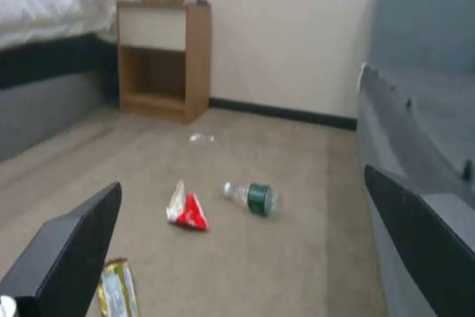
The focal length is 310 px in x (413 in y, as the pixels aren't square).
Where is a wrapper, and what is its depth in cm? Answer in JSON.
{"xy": [119, 304], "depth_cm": 57.5}
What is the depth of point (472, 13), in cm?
119.2
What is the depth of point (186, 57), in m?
1.467
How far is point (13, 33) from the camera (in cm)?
105.2
